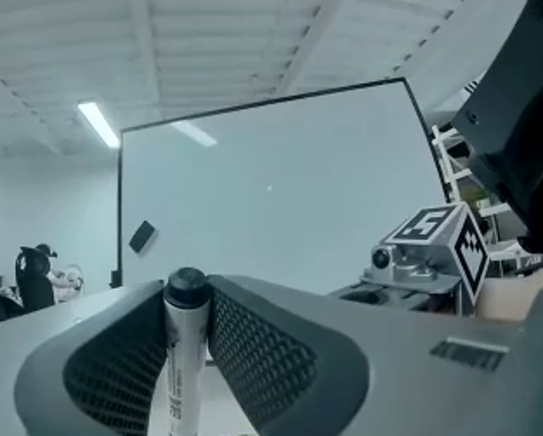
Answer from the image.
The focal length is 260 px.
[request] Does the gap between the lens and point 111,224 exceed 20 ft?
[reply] no
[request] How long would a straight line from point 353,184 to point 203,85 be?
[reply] 7.8 ft
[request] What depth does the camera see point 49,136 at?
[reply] 9.0 ft
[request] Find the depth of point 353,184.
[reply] 3.1 ft
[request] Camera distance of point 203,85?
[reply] 8.6 ft
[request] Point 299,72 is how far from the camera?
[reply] 8.2 ft
